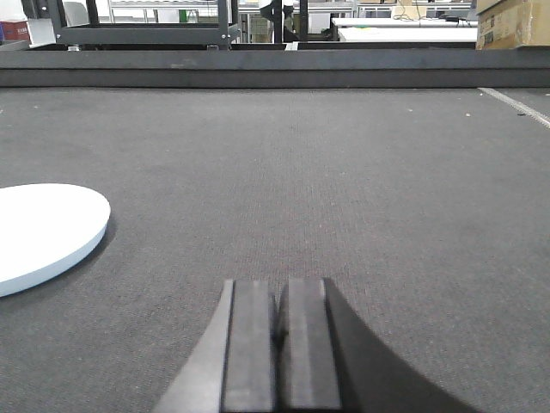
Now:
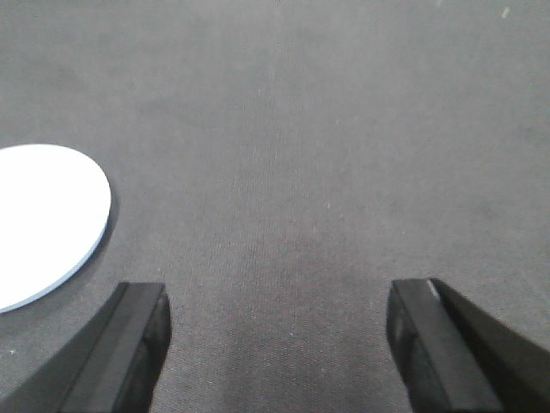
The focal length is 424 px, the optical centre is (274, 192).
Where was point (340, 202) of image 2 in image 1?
[331, 224]
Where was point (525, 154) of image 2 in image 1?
[503, 193]
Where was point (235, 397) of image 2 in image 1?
hidden
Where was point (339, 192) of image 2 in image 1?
[330, 218]
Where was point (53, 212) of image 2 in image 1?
[53, 226]
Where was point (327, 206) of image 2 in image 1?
[319, 227]
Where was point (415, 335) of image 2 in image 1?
on the gripper
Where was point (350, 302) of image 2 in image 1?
[344, 293]
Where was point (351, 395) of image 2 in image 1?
hidden
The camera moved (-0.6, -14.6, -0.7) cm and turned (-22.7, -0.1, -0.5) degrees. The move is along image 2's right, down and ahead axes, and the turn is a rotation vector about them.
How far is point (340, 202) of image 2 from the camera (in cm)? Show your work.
In image 1: (331, 224)
Lens distortion: small
Without the rotation = (331, 224) rotated by (22.7, 0.1, 0.5) degrees = (335, 52)
Parallax in y = 52 - 202 = -150 px
Pixels from centre = 52 - 192 = -140 px
Depth = (focal length · move down - pixels from centre · move ahead) / parallax = (424 · (-14.6) - (-140) · (-0.7)) / (-150) = (-6190.4 - 98) / (-150) = -6288.4 / (-150) = 41.9 cm
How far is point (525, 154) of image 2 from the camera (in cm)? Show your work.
In image 1: (503, 193)
Lens distortion: small
Without the rotation = (503, 193) rotated by (22.7, 0.1, 0.5) degrees = (524, 18)
Parallax in y = 18 - 154 = -136 px
Pixels from centre = 18 - 192 = -174 px
Depth = (focal length · move down - pixels from centre · move ahead) / parallax = (424 · (-14.6) - (-174) · (-0.7)) / (-136) = (-6190.4 - 121.8) / (-136) = -6312.2 / (-136) = 46.4 cm
